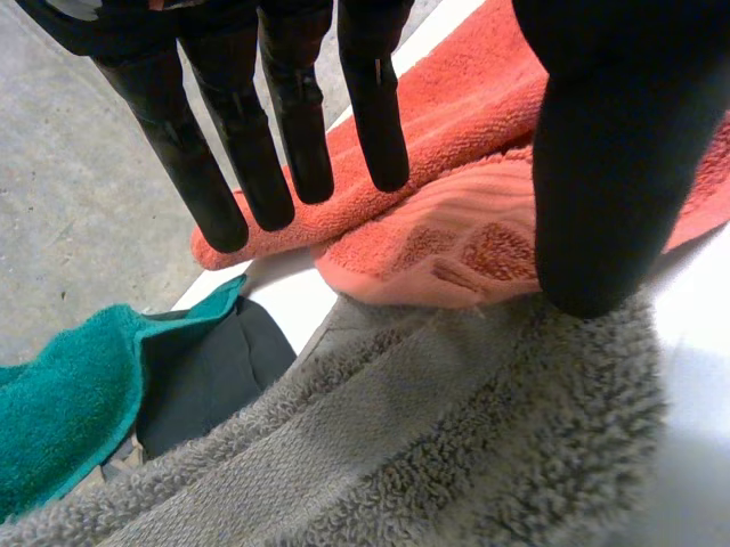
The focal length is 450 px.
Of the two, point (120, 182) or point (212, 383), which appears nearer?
point (212, 383)

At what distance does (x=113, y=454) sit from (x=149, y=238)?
0.335 meters

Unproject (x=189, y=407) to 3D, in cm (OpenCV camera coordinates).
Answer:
(-10.3, 7.6, 26.2)

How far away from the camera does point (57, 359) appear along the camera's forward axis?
0.265m

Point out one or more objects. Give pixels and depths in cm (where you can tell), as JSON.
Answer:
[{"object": "teal towel", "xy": [57, 399], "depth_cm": 24.9}, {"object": "dark cloth", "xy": [211, 370], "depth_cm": 27.3}, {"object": "grey towel", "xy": [456, 433]}]

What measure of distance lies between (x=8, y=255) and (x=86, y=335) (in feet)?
0.921

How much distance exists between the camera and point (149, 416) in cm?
27.8

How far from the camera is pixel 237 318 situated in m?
0.304

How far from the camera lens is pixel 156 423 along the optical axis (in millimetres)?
275

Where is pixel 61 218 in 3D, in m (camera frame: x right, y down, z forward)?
(-0.337, -0.065, 0.490)

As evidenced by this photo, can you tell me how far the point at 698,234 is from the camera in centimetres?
13.0

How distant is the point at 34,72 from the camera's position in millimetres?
473

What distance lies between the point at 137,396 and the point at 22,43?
0.435 metres

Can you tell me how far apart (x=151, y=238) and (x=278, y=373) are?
0.392 metres

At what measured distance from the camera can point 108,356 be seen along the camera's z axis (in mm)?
269

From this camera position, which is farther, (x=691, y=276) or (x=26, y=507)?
(x=26, y=507)

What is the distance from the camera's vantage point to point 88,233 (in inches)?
19.88

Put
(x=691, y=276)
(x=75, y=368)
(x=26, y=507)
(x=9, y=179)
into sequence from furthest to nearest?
(x=9, y=179)
(x=75, y=368)
(x=26, y=507)
(x=691, y=276)
